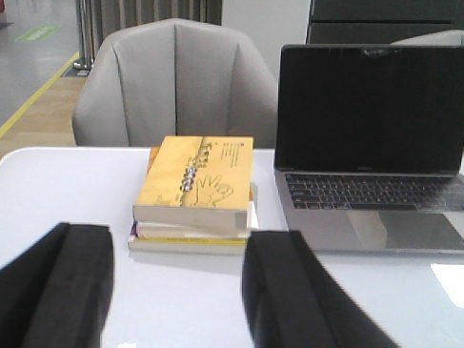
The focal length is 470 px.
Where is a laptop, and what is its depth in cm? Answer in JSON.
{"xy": [374, 114], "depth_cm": 74.6}
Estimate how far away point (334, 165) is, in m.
0.77
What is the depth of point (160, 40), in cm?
110.3
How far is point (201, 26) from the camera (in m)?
1.13
